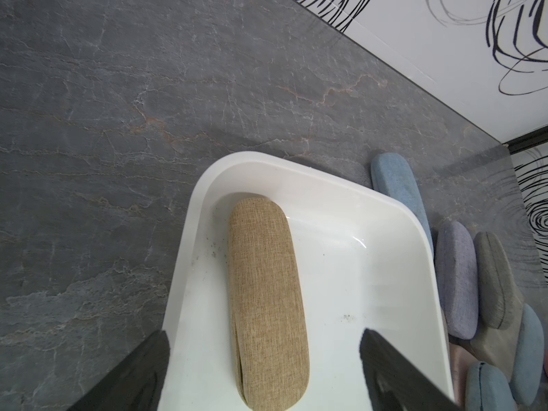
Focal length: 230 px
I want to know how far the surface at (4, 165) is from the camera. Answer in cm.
Estimated at 16.0 cm.

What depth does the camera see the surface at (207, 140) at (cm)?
Roughly 24.1 cm.

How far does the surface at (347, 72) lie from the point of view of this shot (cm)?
It's 39.6 cm away.

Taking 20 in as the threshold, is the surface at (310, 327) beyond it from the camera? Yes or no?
No

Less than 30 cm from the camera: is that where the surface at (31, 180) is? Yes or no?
Yes

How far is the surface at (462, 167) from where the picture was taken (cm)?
50.2 cm.

